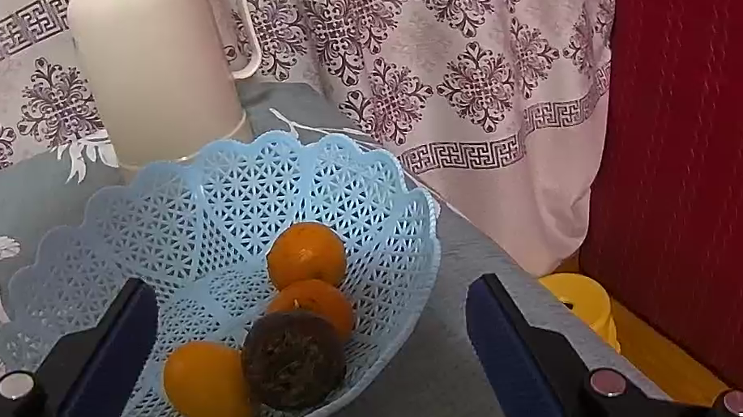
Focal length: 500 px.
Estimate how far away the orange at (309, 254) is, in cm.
24.0
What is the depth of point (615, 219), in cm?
94.2
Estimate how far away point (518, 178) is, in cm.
81.7
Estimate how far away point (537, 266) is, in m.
0.969
